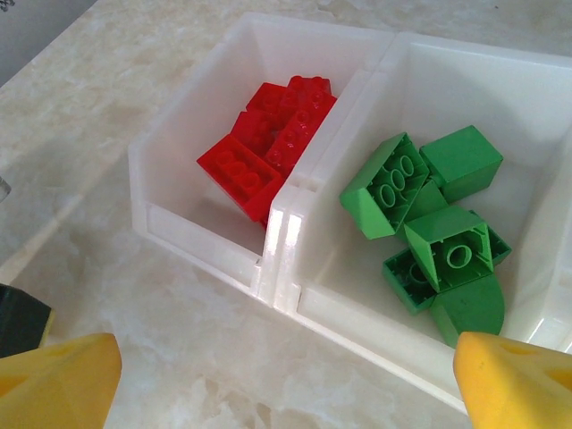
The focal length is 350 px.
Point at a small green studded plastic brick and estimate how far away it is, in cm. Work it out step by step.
Pixel: (378, 198)
Endpoints: (363, 167), (410, 205)
Size in the image = sqrt((410 - 363)^2 + (205 - 167)^2) = 60 px
Physical size: about 3.5 cm
Depth = focal length * physical size / size in the image = 350 * 3.5 / 60 = 20.4 cm
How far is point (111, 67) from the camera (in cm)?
41.6
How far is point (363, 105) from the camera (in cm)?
19.6
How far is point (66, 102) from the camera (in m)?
0.401
